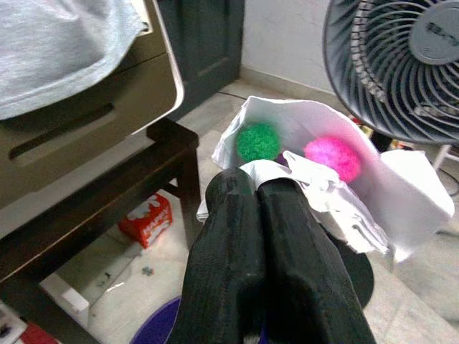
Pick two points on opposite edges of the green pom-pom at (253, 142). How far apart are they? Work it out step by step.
Physical size ≈ 1.8 cm
Endpoints: (235, 144), (278, 140)
Size in the image = √((278 - 235)² + (144 - 140)²) = 43 px
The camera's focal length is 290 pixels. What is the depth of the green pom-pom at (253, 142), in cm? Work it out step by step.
Distance = focal length × physical size / size in the image = 290 × 1.8 / 43 = 12.1 cm
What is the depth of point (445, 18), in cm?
29.9
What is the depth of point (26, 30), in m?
0.261
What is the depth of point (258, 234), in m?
0.066
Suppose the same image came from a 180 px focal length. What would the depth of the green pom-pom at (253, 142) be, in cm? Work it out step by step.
Distance = focal length × physical size / size in the image = 180 × 1.8 / 43 = 7.5 cm
